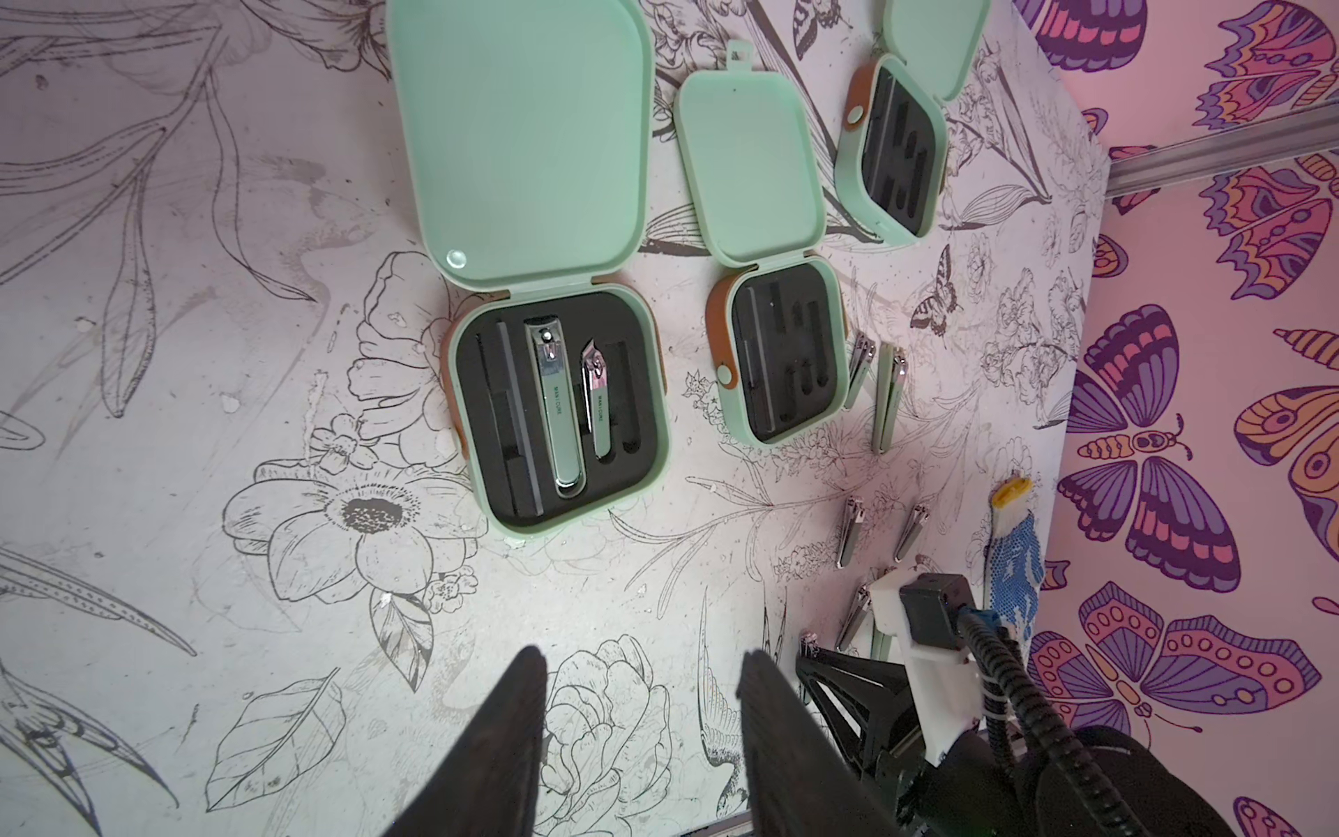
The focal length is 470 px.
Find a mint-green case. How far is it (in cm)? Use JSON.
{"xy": [932, 30], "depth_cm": 36.0}
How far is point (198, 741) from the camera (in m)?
0.18
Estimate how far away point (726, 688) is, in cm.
32.8
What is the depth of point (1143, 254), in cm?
61.0
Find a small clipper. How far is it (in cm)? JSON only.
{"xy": [593, 358], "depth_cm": 24.2}
